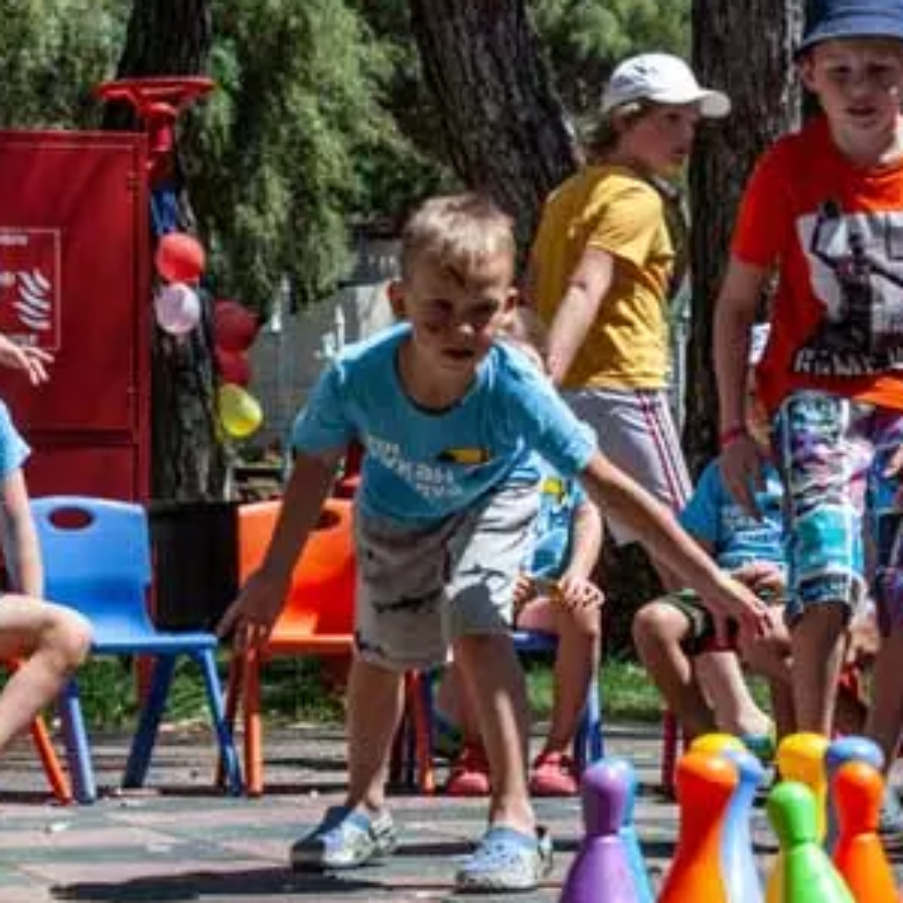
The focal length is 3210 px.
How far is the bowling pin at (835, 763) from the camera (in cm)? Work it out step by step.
Endpoints: (836, 735), (835, 852)
Physical span: about 17.3 cm
Apparent span = sqrt((836 - 835)^2 + (852 - 735)^2) = 117 px
Depth = focal length * physical span / apparent span = 3210 * 17.3 / 117 = 474.6 cm
